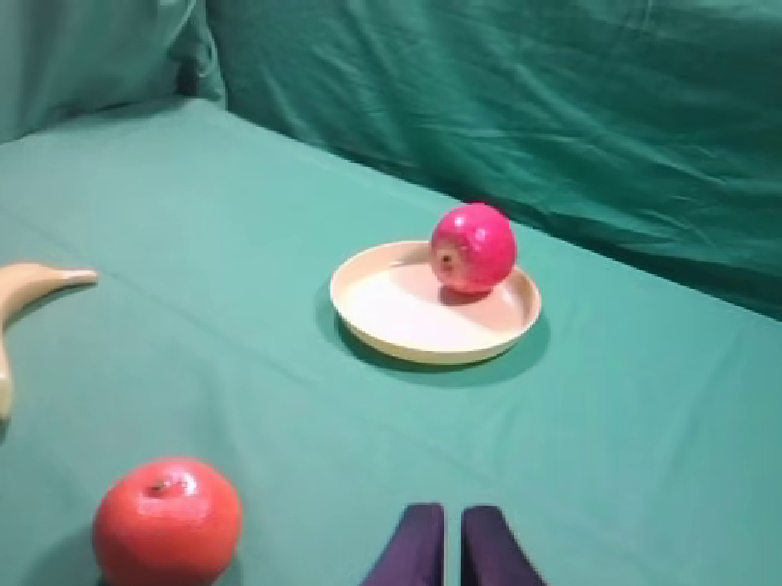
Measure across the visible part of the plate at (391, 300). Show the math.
Actual size ≈ 18.0 cm
Opposite edges: (332, 277), (526, 331)
Size in pixels = sqrt((526 - 332)^2 + (331 - 277)^2) = 201 px
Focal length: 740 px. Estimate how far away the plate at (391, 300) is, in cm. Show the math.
Distance from the camera = focal length * actual size / size in pixels = 740 * 18.0 / 201 = 66.3 cm
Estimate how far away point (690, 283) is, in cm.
77.6
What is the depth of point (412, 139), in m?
0.908
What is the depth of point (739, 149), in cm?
69.1
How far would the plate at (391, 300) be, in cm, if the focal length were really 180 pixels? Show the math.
Distance from the camera = focal length * actual size / size in pixels = 180 * 18.0 / 201 = 16.1 cm
